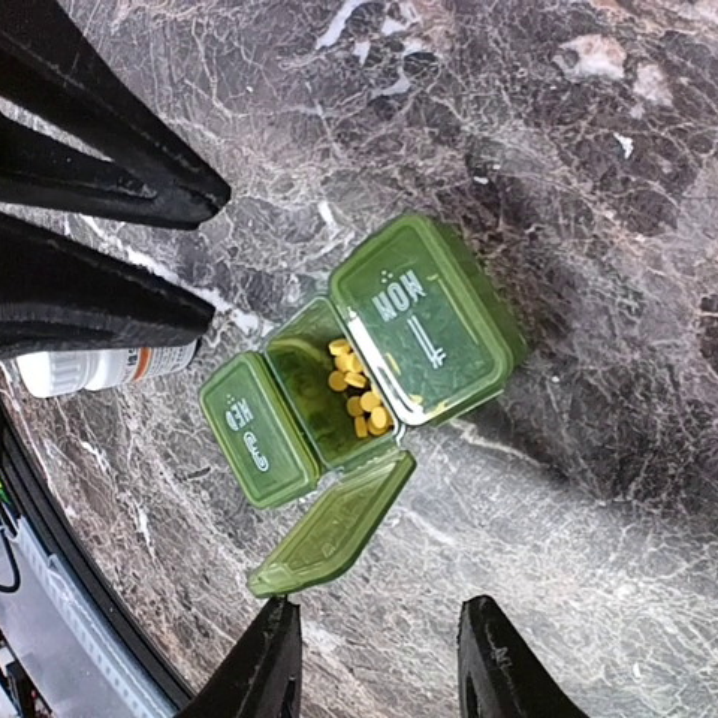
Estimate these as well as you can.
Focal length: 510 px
If a spotlight crossed the photo starting at the right edge, would it light the white bottle @ (x=51, y=373) after or before lighting the centre? Answer: After.
If a vertical line swept across the image from left to right, which would it hit last: the lid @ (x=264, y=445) or the white bottle @ (x=51, y=373)? Answer: The lid.
